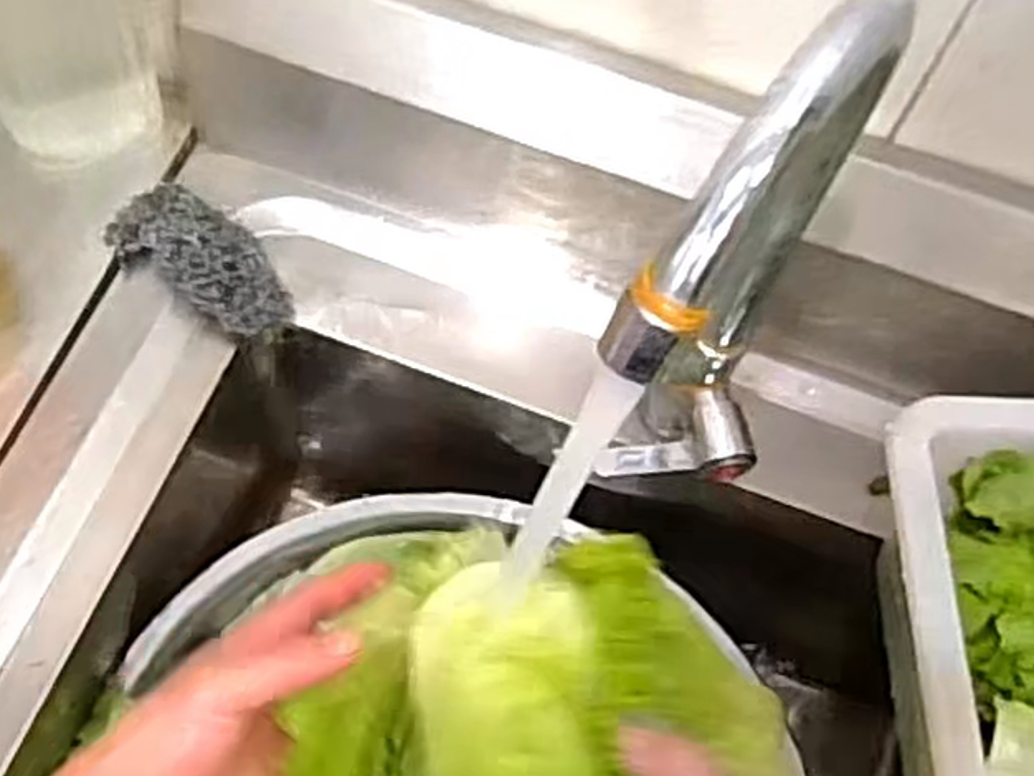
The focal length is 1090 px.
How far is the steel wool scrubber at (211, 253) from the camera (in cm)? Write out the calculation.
Opposite edges: (118, 210), (292, 329)
Real span ≈ 10.8 cm
Apparent span = √((292 − 118)² + (329 − 210)²) = 211 px
Distance = focal length × real span ÷ apparent span = 1090 × 10.8 ÷ 211 = 55.8 cm
